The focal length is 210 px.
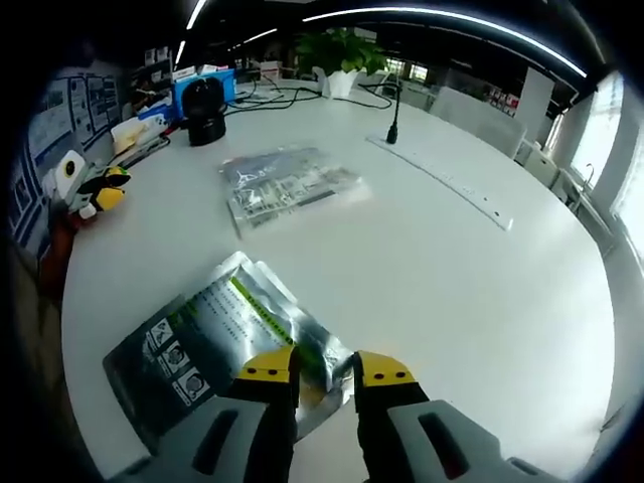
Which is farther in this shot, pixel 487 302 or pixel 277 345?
pixel 487 302

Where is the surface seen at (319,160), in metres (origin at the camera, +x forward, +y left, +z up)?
(0.262, 0.018, 0.114)

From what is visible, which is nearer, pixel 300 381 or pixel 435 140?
pixel 300 381

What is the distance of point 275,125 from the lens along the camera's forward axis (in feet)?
1.288

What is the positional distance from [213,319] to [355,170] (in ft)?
0.794

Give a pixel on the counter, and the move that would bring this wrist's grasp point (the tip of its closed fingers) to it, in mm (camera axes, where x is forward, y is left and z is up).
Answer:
(453, 272), offset (46, -99, 33)

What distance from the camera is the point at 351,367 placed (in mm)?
115

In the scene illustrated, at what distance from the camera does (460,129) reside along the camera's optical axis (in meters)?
0.634

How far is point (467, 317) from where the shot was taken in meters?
0.143

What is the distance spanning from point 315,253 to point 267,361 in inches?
4.11

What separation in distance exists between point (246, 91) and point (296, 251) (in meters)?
1.048

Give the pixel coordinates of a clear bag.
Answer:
(287, 186)

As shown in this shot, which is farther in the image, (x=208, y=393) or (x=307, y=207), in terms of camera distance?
(x=307, y=207)

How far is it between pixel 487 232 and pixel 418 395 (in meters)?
0.238

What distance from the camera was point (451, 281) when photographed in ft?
0.547

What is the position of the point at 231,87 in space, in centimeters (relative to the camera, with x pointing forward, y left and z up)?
(53.2, 36.1, 57.3)

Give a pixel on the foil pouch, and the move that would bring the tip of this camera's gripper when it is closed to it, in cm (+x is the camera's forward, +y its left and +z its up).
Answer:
[217,342], offset (-1.6, 8.5, -0.5)

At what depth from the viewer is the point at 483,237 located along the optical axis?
21.1cm

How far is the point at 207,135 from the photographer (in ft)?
1.025

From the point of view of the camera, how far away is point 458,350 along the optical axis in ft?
0.412
